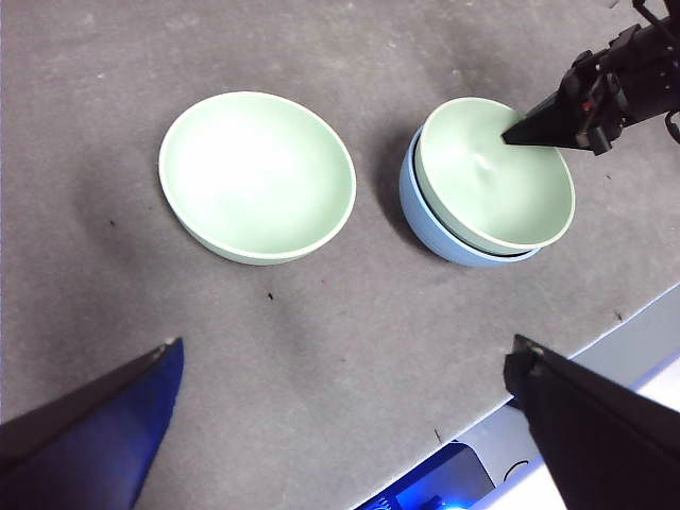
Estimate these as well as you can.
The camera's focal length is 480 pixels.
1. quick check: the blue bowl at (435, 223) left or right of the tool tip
right
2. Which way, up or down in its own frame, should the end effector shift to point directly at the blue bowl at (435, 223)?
down
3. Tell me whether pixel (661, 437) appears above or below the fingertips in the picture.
below
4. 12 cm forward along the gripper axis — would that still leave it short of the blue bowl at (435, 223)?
yes
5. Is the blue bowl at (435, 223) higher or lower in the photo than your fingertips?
higher
